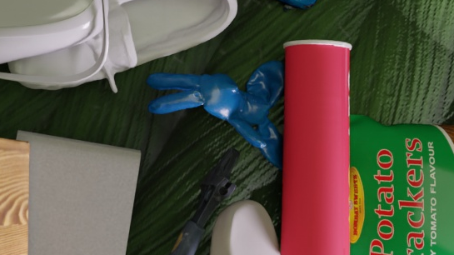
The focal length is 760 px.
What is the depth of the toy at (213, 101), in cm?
79.8
